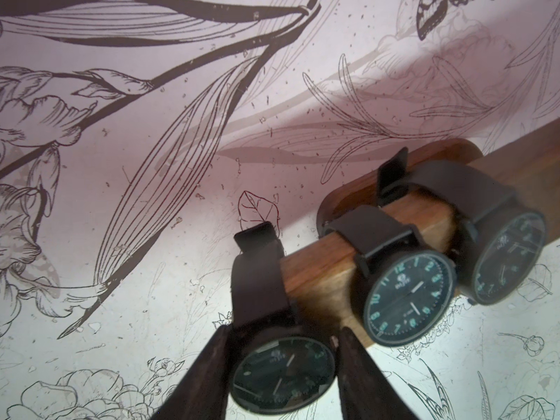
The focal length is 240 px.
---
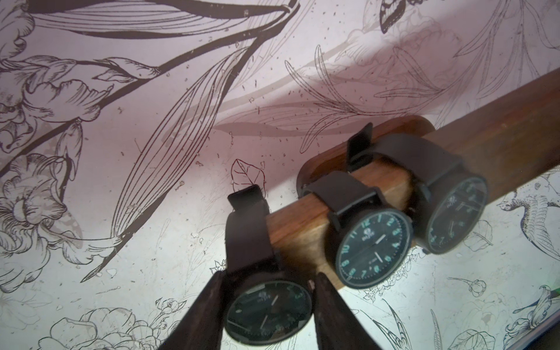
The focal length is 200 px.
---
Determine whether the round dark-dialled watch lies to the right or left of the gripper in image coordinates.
right
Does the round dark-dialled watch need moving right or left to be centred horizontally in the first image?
left
